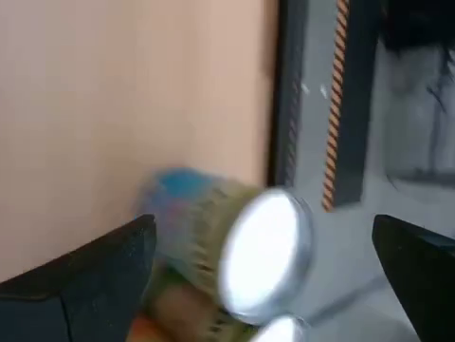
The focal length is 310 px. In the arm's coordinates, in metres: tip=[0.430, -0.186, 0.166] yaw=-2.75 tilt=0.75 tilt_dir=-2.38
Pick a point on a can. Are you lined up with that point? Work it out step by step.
Can: pixel (235, 229)
Spot straight below the gripper: (136, 186)
Error right in the picture ≈ 0.005 m
Error up in the picture ≈ -0.008 m
Picture right, in the arm's axes = (cos(yaw), sin(yaw)) = (cos(-2.75), sin(-2.75)) = (-0.924, -0.382)
Picture up, in the arm's axes = (-sin(yaw), cos(yaw)) = (0.382, -0.924)
Move = error right · picture right + error up · picture up = 0.005 · (-0.924, -0.382) + (-0.008) · (0.382, -0.924) = (-0.008, 0.005) m
Target = tip + move = (0.430, -0.186) + (-0.008, 0.005) = (0.422, -0.181) m
Distance to move = √((-0.008)² + 0.005²) = 0.009 m
Lined up (within 0.02 m)? 0.009 < 0.02, so yes
